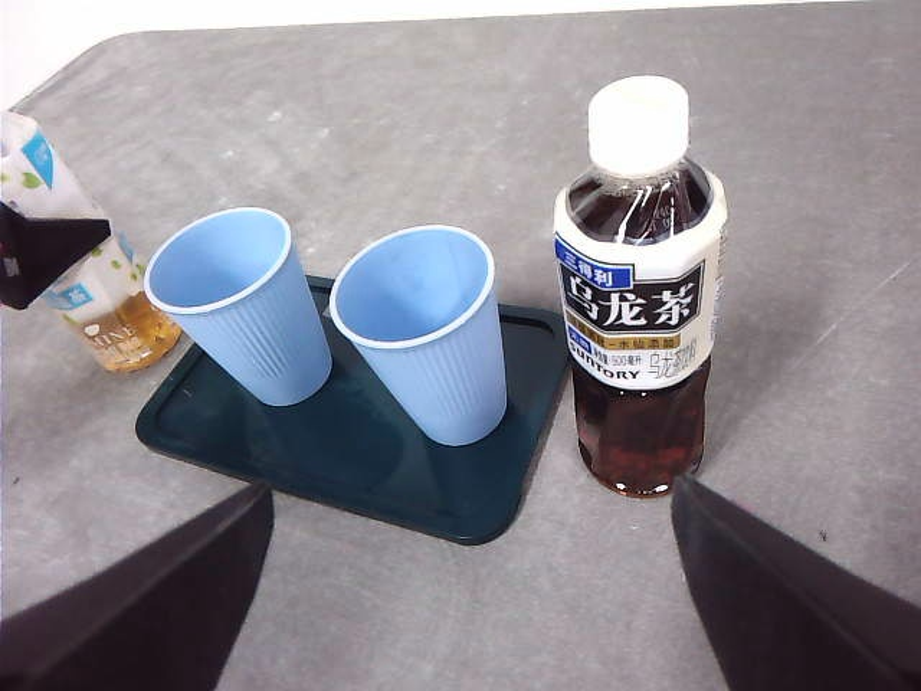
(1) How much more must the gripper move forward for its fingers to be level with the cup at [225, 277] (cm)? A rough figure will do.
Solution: 29 centimetres.
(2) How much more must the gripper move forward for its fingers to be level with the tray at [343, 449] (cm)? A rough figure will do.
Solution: 24 centimetres.
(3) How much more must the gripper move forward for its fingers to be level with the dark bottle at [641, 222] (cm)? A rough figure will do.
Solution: 11 centimetres.
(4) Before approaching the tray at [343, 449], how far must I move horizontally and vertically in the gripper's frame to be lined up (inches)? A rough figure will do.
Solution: Left by 3 inches and down by 5 inches.
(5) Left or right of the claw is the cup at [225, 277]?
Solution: Left.
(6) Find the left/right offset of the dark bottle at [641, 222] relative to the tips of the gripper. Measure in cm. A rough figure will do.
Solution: Right by 5 centimetres.
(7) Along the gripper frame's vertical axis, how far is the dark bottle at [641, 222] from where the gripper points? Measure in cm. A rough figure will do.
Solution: Up by 3 centimetres.
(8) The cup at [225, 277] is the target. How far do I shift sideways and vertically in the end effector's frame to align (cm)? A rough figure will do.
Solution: Left by 15 centimetres and down by 4 centimetres.
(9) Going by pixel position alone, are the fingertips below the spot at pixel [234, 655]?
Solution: No.
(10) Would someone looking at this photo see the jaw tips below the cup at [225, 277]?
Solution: Yes.
